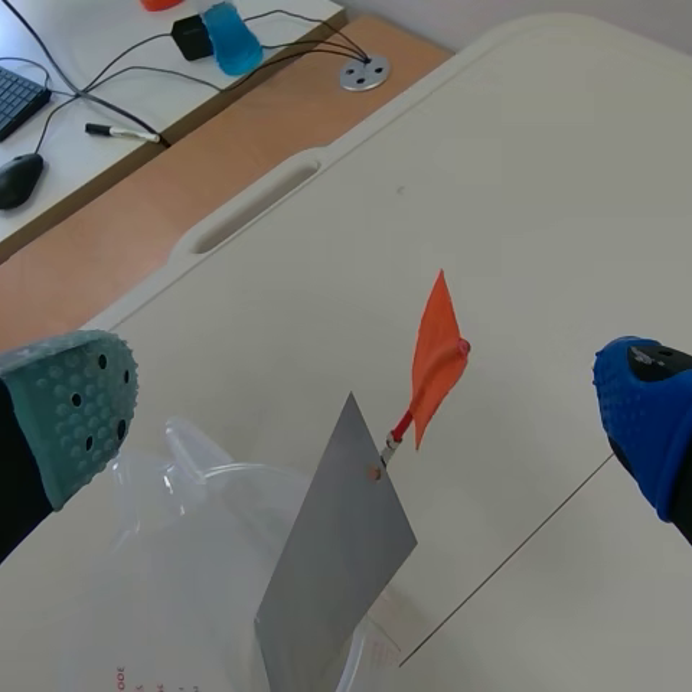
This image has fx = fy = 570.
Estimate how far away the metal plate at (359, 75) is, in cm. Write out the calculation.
True size ≈ 7.2 cm
Opposite edges: (340, 79), (389, 67)
Size in pixels = √((389 − 340)² + (79 − 67)²) = 50 px
Depth = focal length × true size ÷ size in pixels = 570 × 7.2 ÷ 50 = 82.1 cm
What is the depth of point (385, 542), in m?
0.138
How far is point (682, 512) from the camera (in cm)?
9.3
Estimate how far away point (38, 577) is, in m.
0.272
